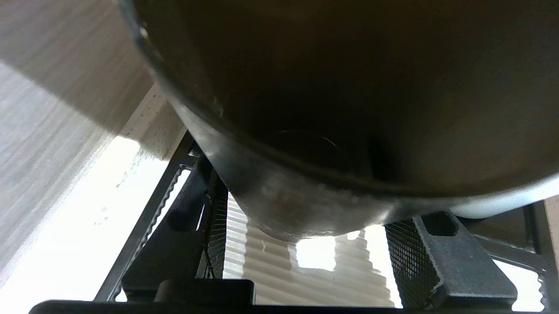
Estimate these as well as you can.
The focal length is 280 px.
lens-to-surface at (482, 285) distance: 6.6 centimetres.
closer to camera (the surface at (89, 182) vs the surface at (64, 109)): The surface at (64, 109).
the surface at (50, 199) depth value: 15.5 centimetres.
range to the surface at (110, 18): 16.0 centimetres.
